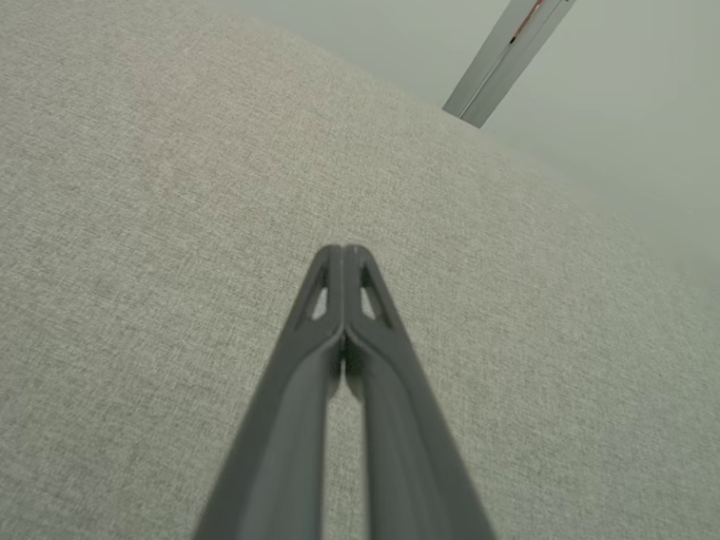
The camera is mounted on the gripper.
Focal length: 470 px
Am I right that pixel (542, 69) is closer to the camera than pixel (216, 102), or not?
Answer:
no
Please verify whether the lens is less than 20 in from pixel (27, 144).
Answer:
yes
How far is pixel (27, 144) to pixel (542, 69)? (Unit: inches) Number only.
Answer:
27.3
Less than 18 in from the camera: is that where pixel (571, 118) is?
Answer:
no
I'm trying to figure out how much farther back pixel (650, 439) is than pixel (97, 159). Any idea? (Unit: inches) Number only.
Answer:
1.6
What's the depth to pixel (453, 40)? (Unit: inches) Number only.
Answer:
26.7
How much is the distance from pixel (571, 118) to pixel (97, 159)? (Unit: inches) Number only.
Answer:
28.1
